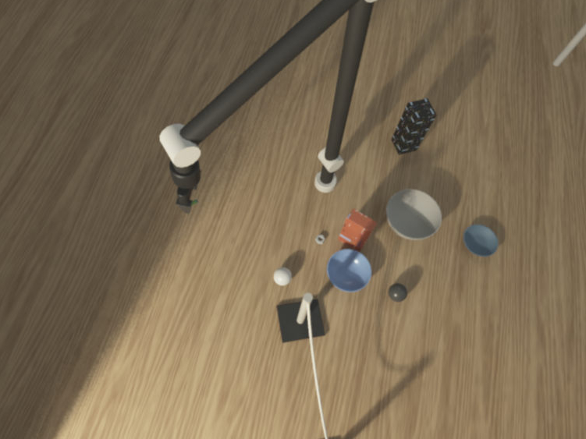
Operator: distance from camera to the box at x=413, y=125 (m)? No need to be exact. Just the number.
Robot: 1.3
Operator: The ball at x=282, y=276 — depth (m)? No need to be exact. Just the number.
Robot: 1.2
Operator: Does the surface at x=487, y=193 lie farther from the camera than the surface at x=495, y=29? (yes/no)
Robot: No.
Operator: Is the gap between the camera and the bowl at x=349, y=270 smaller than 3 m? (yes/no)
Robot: Yes.
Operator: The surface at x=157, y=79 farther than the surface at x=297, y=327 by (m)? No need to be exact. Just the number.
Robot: 0.4
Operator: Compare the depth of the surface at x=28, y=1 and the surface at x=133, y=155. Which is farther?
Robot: surface at x=28, y=1
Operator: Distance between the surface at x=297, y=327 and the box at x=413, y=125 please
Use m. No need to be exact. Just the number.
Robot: 0.7
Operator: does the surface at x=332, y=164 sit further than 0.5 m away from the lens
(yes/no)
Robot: Yes.
